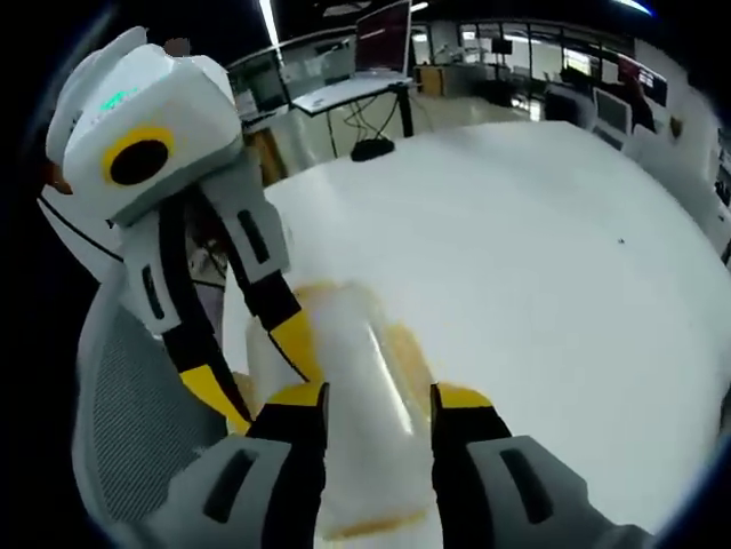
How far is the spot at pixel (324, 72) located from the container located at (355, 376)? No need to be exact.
around 231 inches

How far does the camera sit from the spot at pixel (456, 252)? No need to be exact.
around 11 inches

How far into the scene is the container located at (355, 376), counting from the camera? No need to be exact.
around 8 inches

